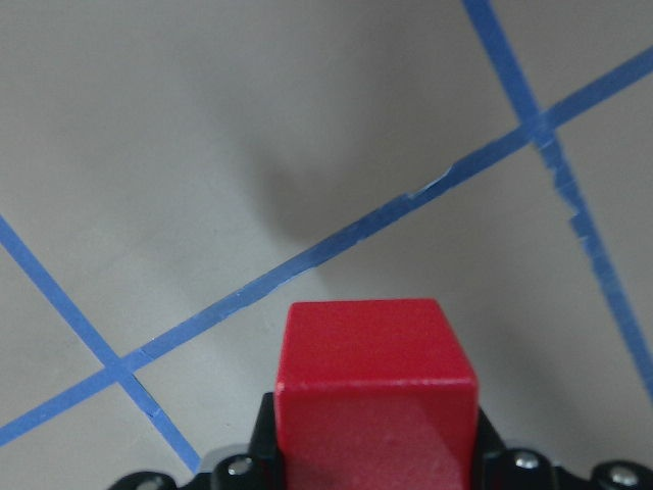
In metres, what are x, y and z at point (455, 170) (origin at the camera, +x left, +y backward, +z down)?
(-0.058, -0.218, -0.035)

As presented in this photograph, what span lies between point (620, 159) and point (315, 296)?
0.156 meters

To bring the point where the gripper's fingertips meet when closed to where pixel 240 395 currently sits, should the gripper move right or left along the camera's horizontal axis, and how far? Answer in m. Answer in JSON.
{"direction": "left", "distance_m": 0.060}

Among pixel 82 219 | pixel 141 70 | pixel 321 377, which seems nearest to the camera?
pixel 321 377

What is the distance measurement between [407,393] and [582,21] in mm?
178

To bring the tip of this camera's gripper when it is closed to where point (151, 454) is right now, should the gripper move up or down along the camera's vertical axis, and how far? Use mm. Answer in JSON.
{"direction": "down", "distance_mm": 60}

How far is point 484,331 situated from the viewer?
24.1cm

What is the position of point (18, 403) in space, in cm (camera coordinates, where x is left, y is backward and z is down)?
(17.1, -25.9, 8.6)

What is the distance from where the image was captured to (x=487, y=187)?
8.66 inches

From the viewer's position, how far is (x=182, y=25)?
202 mm

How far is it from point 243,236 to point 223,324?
0.159 feet

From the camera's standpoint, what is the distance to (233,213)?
226mm

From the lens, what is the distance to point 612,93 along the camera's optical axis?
0.679 ft

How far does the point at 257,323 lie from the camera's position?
24.3 cm

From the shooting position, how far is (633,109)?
0.209 meters

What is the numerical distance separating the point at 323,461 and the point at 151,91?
0.172 meters

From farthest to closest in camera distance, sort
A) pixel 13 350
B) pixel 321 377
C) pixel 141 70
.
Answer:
pixel 13 350 > pixel 141 70 > pixel 321 377

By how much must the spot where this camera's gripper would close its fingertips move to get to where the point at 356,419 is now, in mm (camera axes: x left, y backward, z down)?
(6, 44, -15)

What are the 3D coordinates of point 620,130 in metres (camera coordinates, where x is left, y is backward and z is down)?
(-0.131, -0.211, -0.052)

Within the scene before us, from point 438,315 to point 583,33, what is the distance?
0.476 ft

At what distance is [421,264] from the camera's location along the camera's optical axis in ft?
0.760

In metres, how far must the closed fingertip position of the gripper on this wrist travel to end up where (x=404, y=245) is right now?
0.093

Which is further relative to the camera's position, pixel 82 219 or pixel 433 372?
pixel 82 219

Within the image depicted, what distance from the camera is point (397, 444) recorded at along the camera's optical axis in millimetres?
119

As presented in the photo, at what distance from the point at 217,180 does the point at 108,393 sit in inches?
5.29

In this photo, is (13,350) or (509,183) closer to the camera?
(509,183)

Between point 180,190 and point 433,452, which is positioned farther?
point 180,190
